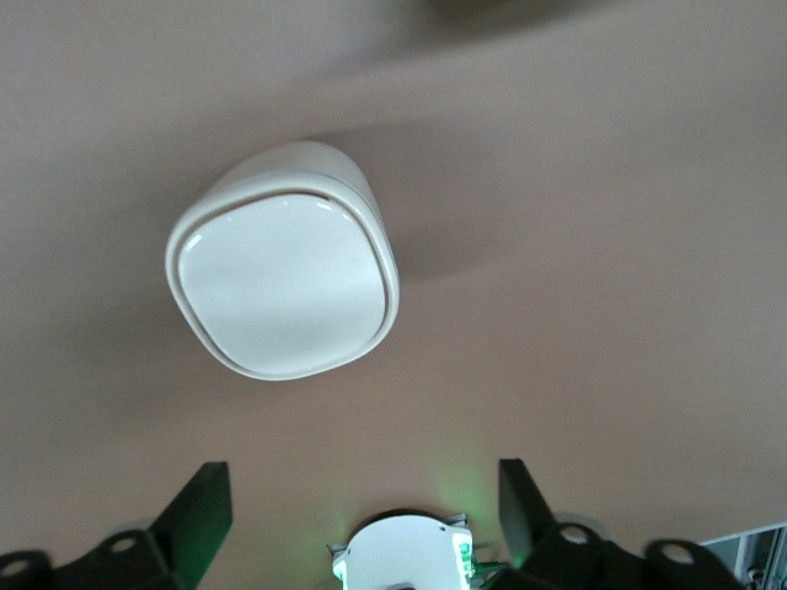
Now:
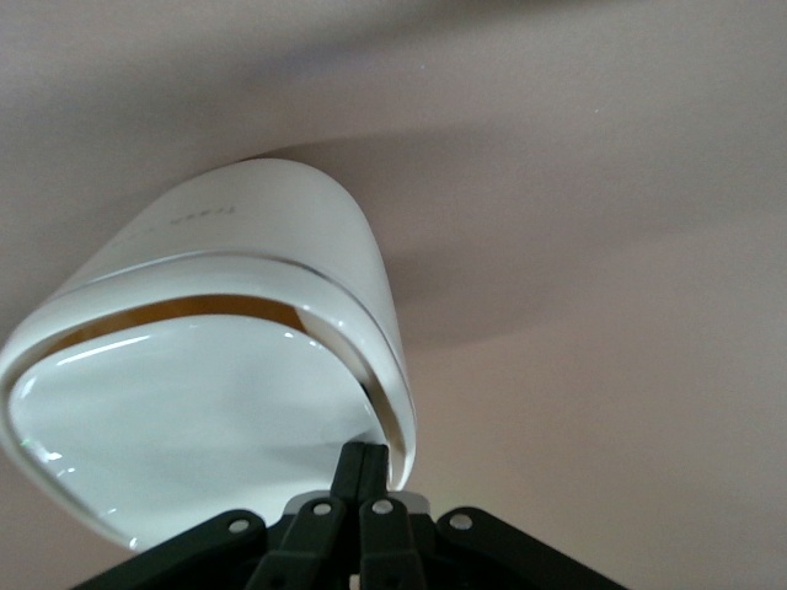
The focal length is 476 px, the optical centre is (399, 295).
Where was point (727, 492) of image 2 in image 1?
[660, 407]
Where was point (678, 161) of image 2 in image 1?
[577, 138]
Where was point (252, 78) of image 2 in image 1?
[293, 91]
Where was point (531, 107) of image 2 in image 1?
[473, 104]
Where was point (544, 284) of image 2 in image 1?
[494, 229]
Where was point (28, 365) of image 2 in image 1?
[193, 229]
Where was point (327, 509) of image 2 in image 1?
on the gripper
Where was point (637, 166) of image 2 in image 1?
[549, 142]
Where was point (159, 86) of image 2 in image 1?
[234, 98]
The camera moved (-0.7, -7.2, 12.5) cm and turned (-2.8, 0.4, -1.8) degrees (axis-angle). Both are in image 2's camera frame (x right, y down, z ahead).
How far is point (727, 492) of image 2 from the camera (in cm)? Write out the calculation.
Match in image 1: (660, 407)
Lens distortion: small
With the camera's turn undone = (660, 407) rotated by (2.8, -0.4, 1.8) degrees = (650, 390)
Disparity in y = 390 − 492 = -102 px
Pixels from centre = 390 − 295 = 95 px
Depth = (focal length × move down − pixels from centre × move ahead) / disparity = (476 × (-7.2) − 95 × 12.5) / (-102) = (-3427.2 − 1187.5) / (-102) = -4614.7 / (-102) = 45.2 cm
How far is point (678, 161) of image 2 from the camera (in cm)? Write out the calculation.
Match in image 1: (577, 138)
Lens distortion: small
With the camera's turn undone = (577, 138) rotated by (2.8, -0.4, 1.8) degrees = (582, 118)
Disparity in x = 582 − 678 = -96 px
Pixels from centre = 582 − 399 = 183 px
Depth = (focal length × move right − pixels from centre × move ahead) / disparity = (476 × (-0.7) − 183 × 12.5) / (-96) = (-333.2 − 2287.5) / (-96) = -2620.7 / (-96) = 27.3 cm
